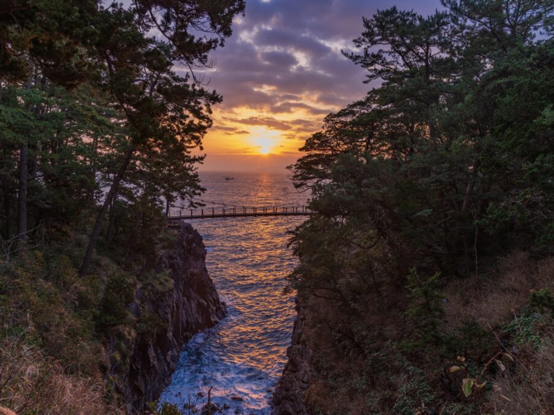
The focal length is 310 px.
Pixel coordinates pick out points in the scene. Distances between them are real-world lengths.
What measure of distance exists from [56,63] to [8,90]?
1042cm

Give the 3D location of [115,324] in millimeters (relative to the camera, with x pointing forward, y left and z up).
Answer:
(12339, 6669, -4824)

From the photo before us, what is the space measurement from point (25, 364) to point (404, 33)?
21250mm

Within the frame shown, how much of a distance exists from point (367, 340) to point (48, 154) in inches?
638

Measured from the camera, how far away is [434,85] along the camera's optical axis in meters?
17.0

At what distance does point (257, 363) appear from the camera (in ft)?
71.2

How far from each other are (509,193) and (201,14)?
12.4 m

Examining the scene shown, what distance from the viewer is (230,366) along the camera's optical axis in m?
21.3

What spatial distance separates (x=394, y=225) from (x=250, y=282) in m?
24.7

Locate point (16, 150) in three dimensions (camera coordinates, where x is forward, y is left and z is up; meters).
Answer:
(13.13, 11.62, 2.54)

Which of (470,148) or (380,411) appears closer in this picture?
(380,411)

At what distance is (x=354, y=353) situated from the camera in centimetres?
1318

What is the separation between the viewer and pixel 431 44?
18.1 meters

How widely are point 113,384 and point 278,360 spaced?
14113mm

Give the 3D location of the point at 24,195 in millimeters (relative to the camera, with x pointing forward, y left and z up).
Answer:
(13269, 11356, 542)

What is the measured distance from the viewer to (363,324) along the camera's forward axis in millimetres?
13459

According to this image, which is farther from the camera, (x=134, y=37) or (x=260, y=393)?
(x=260, y=393)

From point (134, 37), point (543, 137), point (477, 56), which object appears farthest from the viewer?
point (477, 56)

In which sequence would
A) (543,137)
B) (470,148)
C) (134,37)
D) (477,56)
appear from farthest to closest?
(477,56) > (470,148) > (543,137) > (134,37)

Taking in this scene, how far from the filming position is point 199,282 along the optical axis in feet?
93.8

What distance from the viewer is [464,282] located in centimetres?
1279

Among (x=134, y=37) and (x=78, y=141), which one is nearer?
(x=134, y=37)

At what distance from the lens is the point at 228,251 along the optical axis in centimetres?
4565
